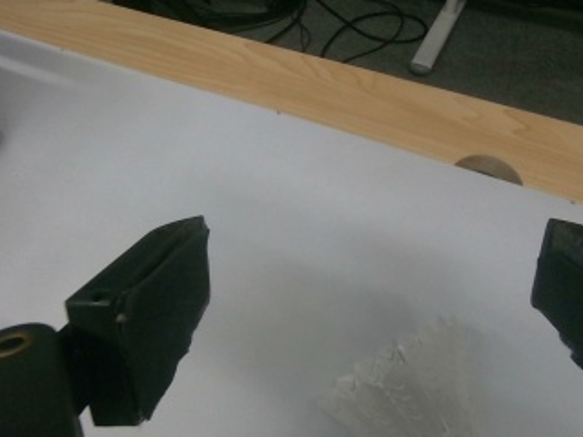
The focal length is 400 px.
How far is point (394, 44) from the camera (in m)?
1.42
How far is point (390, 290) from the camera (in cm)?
21.1
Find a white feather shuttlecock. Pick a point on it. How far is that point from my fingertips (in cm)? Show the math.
Where the fingertips would meet: pixel (361, 248), depth ≈ 11.2 cm
White feather shuttlecock: pixel (419, 383), depth ≈ 18.6 cm
Forward = object depth − fingertip depth = 18.6 − 11.2 = 7.4 cm
Right of the fingertips ≈ 3.3 cm
Down from the fingertips ≈ 6.9 cm
Distance = √(forward² + right² + down²) = √(7.4² + 3.3² + 6.9²) = 10.6 cm
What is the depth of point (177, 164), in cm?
25.6
